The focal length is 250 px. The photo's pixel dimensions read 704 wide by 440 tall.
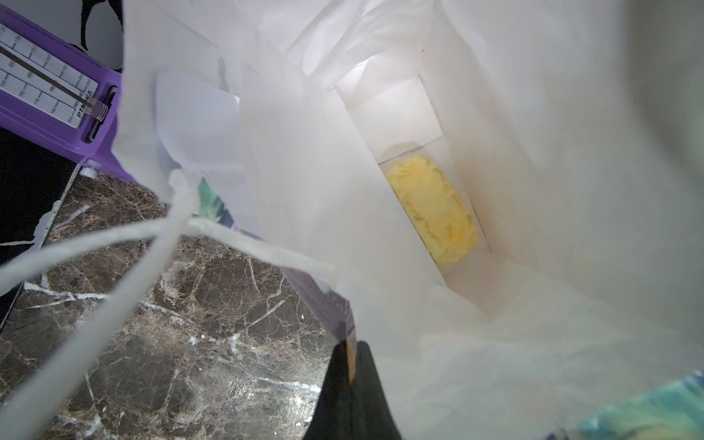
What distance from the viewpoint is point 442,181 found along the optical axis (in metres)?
0.20

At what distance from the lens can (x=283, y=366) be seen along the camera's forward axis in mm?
262

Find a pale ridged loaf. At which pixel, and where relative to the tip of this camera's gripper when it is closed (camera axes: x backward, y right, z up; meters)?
[435,213], offset (-0.100, 0.071, 0.050)

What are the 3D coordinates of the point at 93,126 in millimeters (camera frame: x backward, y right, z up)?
(-223, -228, 74)

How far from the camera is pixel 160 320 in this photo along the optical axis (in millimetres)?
258

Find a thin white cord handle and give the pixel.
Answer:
(110,235)

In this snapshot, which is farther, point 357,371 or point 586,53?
point 586,53

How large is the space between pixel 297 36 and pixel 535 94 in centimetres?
12.0

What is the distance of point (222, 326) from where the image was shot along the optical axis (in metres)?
0.26

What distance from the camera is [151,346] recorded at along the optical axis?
0.25 m

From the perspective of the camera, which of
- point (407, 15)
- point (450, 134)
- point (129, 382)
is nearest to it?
point (407, 15)

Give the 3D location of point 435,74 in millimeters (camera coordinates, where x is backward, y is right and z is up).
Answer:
(-175, 64, 92)

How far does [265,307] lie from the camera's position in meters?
0.27

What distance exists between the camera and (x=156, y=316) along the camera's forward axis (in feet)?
0.85

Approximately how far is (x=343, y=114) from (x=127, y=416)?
1.125ft

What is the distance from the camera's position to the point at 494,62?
12.8cm

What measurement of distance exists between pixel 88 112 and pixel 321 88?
0.711ft

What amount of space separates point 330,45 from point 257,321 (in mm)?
251

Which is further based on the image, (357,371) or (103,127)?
(103,127)
